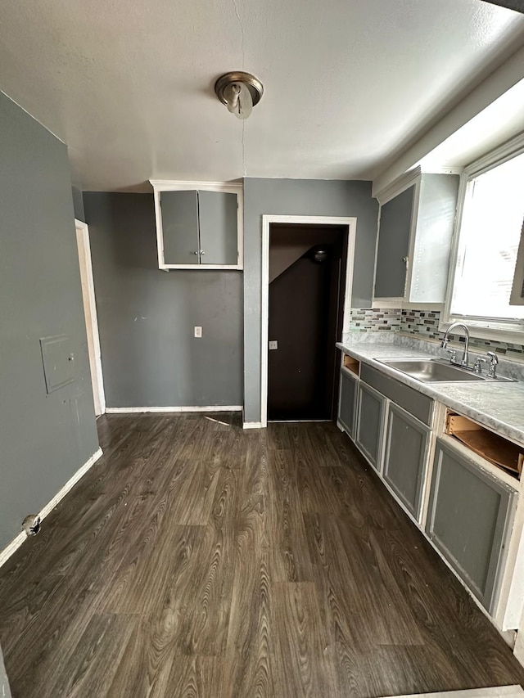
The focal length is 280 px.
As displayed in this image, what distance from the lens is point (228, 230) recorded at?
2.78m

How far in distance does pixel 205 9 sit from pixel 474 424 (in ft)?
7.09

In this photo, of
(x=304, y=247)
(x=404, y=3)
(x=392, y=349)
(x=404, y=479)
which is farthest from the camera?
(x=304, y=247)

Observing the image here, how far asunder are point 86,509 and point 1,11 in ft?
8.18

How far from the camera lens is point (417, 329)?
102 inches

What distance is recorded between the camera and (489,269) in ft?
6.32

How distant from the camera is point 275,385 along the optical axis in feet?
13.4

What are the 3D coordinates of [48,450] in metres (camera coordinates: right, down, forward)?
(-1.38, 0.66, 1.82)

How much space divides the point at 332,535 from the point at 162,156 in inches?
116

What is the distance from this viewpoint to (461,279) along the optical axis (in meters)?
2.15

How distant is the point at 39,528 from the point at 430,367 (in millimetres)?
2827

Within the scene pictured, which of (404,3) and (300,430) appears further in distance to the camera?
(300,430)

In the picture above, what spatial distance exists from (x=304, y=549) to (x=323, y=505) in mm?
383

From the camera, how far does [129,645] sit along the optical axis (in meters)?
1.13

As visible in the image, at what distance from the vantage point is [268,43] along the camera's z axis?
4.08 feet

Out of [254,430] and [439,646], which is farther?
[254,430]

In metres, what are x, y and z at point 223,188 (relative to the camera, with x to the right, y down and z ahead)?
(-0.38, -1.55, 2.73)

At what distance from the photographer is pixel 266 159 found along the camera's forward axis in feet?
7.41

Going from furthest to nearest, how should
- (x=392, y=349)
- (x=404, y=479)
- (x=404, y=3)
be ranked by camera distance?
1. (x=392, y=349)
2. (x=404, y=479)
3. (x=404, y=3)

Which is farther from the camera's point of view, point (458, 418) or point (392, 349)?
point (392, 349)

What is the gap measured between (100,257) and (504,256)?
3.59 meters

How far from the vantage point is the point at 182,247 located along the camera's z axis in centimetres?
279

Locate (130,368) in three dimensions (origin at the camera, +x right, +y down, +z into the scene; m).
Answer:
(-1.54, 0.23, 3.31)
